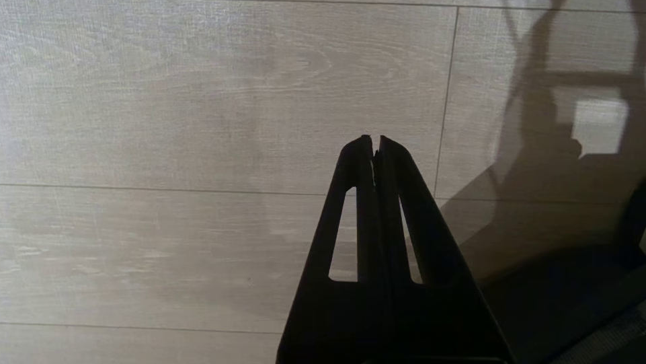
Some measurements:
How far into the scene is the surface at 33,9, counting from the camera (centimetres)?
40.9 cm
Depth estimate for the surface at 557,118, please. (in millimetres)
428 mm
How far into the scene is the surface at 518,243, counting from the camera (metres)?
0.491 m
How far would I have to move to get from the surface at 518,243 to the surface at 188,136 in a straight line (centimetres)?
38.1 cm
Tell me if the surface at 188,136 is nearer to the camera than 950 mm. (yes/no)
yes
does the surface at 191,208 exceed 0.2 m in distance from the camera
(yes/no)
yes
